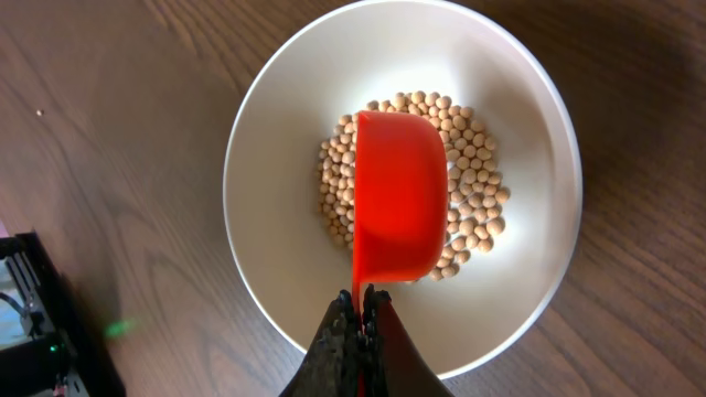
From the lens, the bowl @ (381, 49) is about 18.3 cm away.
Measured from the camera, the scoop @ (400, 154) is 9.8 cm away.
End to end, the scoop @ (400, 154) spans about 4.9 cm.
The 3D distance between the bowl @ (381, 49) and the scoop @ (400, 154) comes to 10.6 cm.
